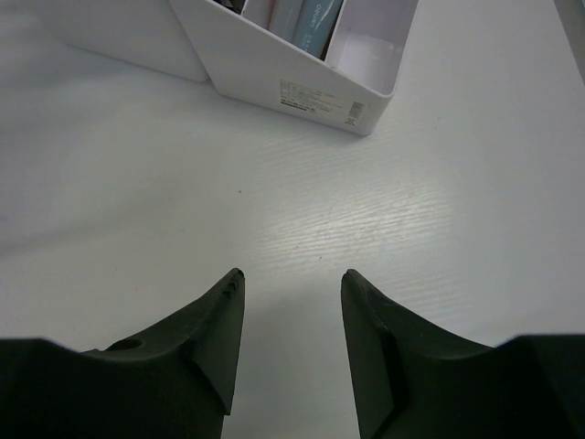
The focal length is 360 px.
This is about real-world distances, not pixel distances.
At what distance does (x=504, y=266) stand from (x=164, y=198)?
28.2 centimetres

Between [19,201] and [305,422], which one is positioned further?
[19,201]

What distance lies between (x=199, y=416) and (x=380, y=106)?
22.3 cm

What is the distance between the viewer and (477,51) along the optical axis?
31.4 centimetres

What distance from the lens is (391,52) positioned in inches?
12.20

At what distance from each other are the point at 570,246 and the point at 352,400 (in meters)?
0.215

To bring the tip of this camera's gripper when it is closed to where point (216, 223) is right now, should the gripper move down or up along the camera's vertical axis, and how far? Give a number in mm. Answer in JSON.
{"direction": "up", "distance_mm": 22}

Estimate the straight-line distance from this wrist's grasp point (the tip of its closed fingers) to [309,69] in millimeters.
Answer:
142

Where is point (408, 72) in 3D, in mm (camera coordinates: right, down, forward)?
(97, -130, 312)

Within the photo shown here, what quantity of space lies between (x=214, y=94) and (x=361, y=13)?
0.139 meters

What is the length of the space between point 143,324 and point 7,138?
20.0cm

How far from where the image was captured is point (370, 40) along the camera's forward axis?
31.2 cm

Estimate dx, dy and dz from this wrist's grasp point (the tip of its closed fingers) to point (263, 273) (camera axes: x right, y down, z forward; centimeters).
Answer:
(-2.5, 1.8, 13.9)

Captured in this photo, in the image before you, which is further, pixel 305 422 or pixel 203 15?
pixel 305 422

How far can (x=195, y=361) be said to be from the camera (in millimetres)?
74

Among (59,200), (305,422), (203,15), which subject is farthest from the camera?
(59,200)

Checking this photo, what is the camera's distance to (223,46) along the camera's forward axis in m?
0.230

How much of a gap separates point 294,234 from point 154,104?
0.166 metres

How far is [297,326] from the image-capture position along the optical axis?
0.282 metres

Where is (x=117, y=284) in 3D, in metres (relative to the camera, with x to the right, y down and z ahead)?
(-0.144, 0.051, 0.287)

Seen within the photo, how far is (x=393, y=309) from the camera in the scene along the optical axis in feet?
0.326

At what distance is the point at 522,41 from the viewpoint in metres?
0.315

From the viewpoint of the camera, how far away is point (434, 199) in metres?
0.295

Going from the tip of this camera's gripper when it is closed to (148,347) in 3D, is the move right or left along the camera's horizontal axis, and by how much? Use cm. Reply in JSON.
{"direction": "left", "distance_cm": 2.8}

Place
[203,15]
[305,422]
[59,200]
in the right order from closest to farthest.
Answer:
1. [203,15]
2. [305,422]
3. [59,200]

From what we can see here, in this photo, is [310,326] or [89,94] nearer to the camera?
[310,326]

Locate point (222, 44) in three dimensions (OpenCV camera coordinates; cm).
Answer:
(-4.8, -11.4, 22.9)
